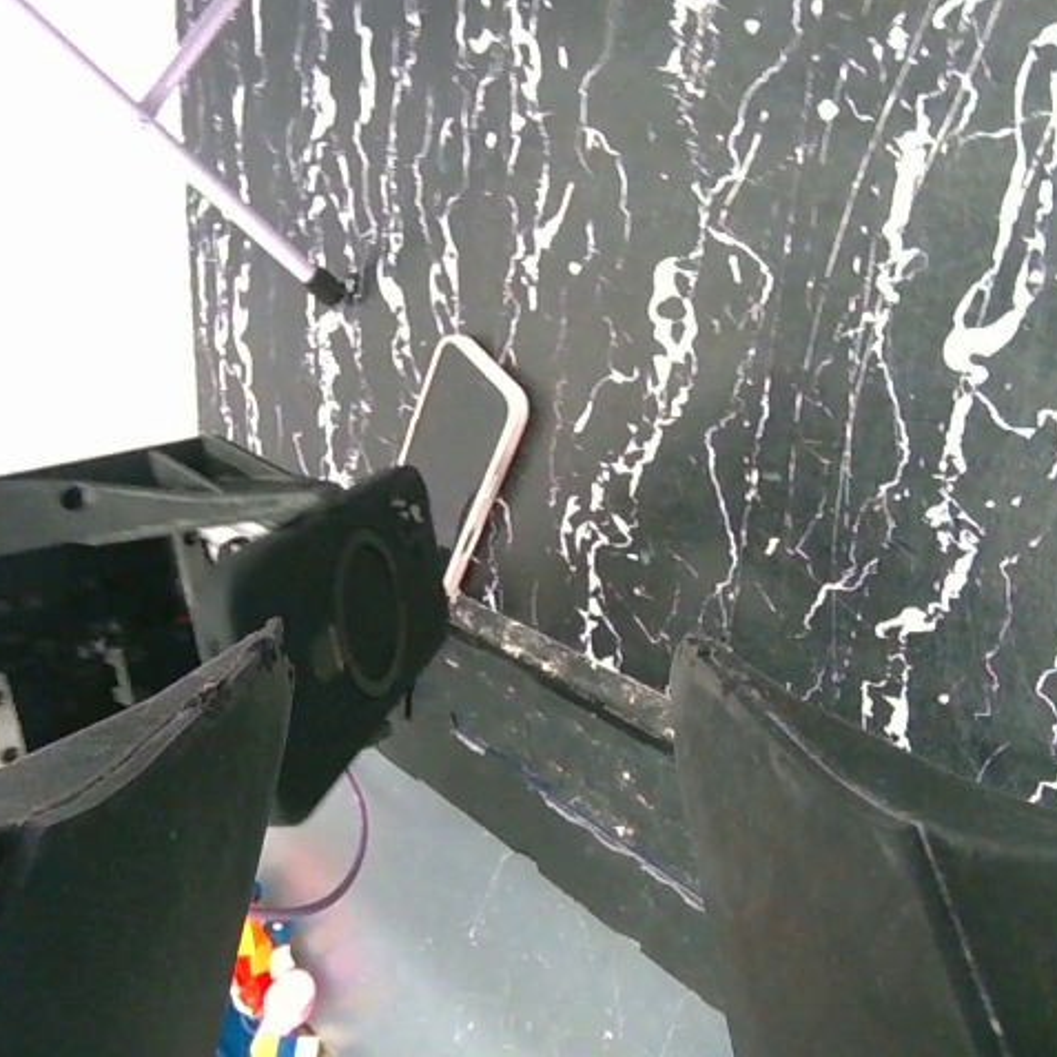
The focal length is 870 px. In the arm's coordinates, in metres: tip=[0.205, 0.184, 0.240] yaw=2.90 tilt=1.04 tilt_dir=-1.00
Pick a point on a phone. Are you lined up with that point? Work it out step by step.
Phone: at (473, 408)
Spot straight below the gripper: (1007, 498)
Gap right in the image ≈ -0.273 m
Gap up in the image ≈ 0.010 m
Image right, in the arm's axes = (cos(yaw), sin(yaw)) = (cos(2.90), sin(2.90)) = (-0.971, 0.239)
Image up, in the arm's axes = (-sin(yaw), cos(yaw)) = (-0.239, -0.971)
Move = gap right * image right + gap up * image up = -0.273 * (-0.971, 0.239) + 0.010 * (-0.239, -0.971) = (0.263, -0.075) m
Target = tip + move = (0.205, 0.184) + (0.263, -0.075) = (0.468, 0.109) m
Length of the move = sqrt(0.263^2 + (-0.075)^2) = 0.273 m
Lined up (within 0.02 m)? 0.273 >= 0.02, so no
